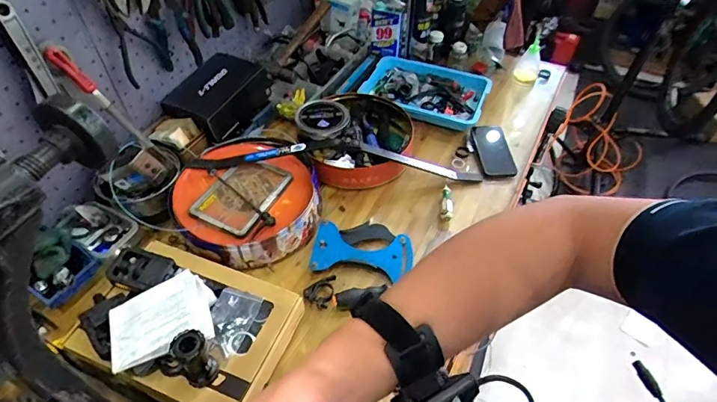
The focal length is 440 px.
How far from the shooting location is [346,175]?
978 mm

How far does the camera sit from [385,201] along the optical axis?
979 millimetres

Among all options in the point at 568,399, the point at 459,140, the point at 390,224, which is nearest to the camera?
the point at 390,224

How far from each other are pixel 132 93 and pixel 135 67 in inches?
2.08

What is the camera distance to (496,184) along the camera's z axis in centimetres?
103.3

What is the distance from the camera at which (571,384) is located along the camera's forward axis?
131.3 centimetres

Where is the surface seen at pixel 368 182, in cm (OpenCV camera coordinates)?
(2.3, -4.2, 98.8)

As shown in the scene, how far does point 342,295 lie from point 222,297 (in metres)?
0.206

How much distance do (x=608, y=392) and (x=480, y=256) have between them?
4.208 ft

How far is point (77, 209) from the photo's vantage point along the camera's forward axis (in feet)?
2.819

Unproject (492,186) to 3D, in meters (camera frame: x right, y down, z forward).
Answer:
(0.316, -0.035, 1.032)

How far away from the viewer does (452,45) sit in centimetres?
131.3

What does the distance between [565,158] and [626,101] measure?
47.9 cm

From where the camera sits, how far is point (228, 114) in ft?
3.396

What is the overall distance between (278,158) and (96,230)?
391 millimetres

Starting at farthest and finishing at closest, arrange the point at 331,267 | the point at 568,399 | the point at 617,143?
the point at 617,143 > the point at 568,399 > the point at 331,267

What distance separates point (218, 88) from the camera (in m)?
1.006

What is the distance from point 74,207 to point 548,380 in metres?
1.345

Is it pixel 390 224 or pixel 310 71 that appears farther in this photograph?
pixel 310 71

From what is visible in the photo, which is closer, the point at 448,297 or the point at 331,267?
the point at 448,297

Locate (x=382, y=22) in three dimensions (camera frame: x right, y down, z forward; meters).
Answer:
(0.068, -0.500, 1.223)

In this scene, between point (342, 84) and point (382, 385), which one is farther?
point (342, 84)

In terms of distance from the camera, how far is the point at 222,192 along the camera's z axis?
867 millimetres
